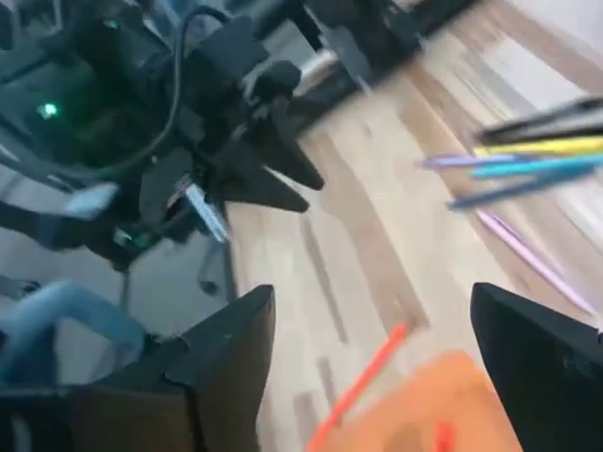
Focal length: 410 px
Could you estimate how far pixel (584, 384) is from the camera (centimeters)? Answer: 6.1 cm
How do pixel (367, 124) and pixel (231, 362) compare, which is closer to the camera? Answer: pixel (231, 362)
Along the viewing direction, how far away is pixel (519, 182) (centimeters)? Answer: 40.9 cm
What depth would a depth sensor at the camera report for pixel (471, 171) (centimeters)? Answer: 45.1 cm
Which of the two, pixel (465, 289) or pixel (490, 138), is further from the camera? Answer: pixel (490, 138)
